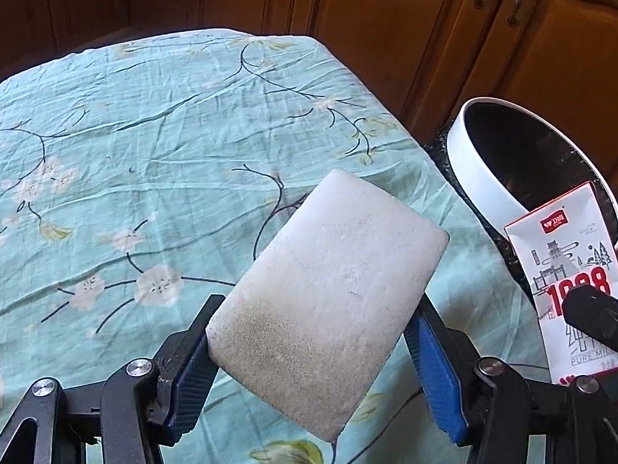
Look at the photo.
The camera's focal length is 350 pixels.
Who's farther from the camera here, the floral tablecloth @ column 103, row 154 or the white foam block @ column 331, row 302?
The floral tablecloth
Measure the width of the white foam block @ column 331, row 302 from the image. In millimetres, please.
48 millimetres
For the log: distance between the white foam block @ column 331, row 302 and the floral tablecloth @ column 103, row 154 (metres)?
0.22 metres
